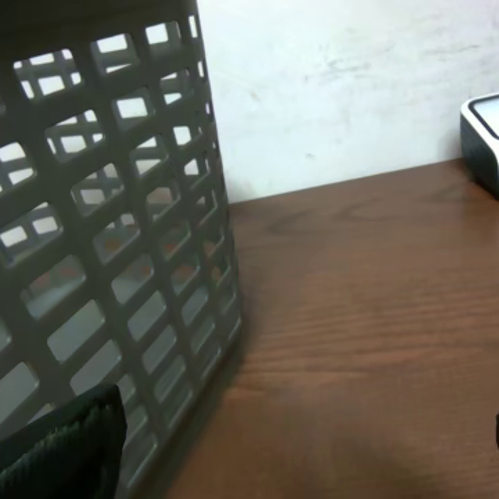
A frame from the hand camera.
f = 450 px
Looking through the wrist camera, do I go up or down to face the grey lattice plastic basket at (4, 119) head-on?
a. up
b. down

a.

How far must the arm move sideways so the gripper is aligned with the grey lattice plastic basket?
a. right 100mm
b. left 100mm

b.

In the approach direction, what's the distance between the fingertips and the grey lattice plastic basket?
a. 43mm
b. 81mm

b.

